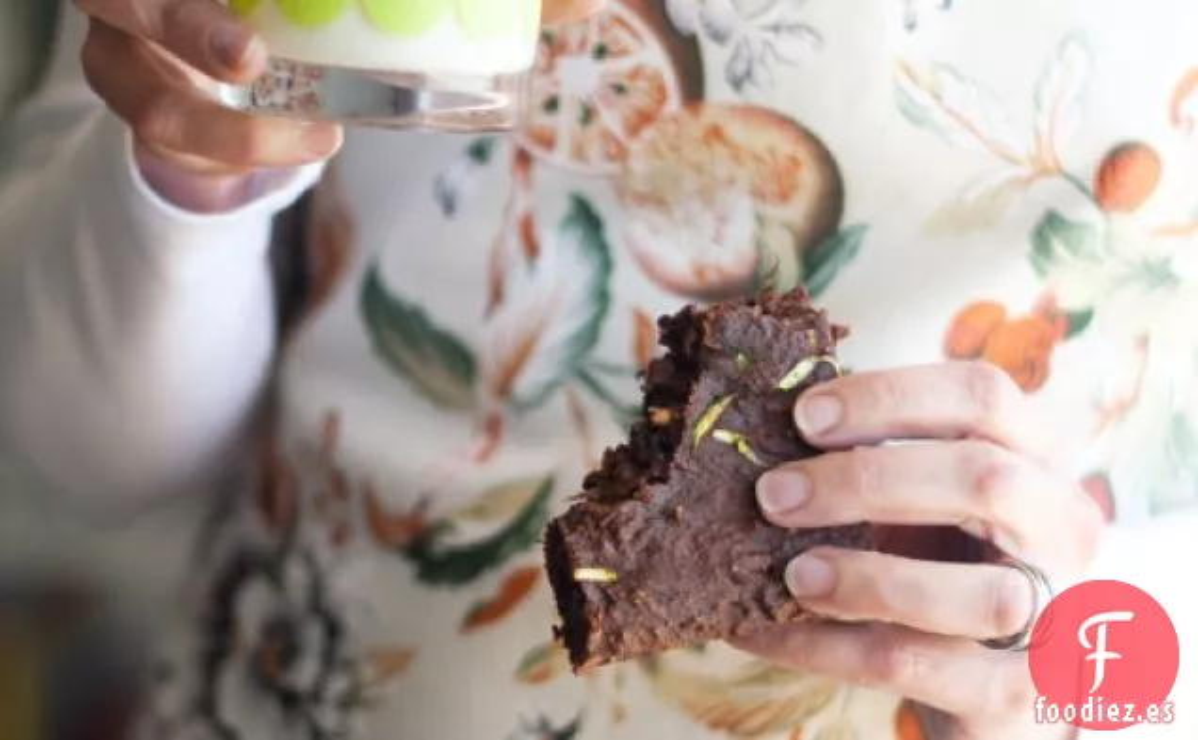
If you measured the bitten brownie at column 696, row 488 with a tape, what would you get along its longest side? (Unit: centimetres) 10 centimetres
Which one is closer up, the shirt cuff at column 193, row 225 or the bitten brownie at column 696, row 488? The bitten brownie
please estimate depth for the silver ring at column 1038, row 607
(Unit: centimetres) 54 centimetres
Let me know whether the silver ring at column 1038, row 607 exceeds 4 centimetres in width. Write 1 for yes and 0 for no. 0
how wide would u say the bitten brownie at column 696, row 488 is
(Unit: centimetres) 7 centimetres
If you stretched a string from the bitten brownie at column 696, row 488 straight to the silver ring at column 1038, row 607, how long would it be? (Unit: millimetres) 92 millimetres
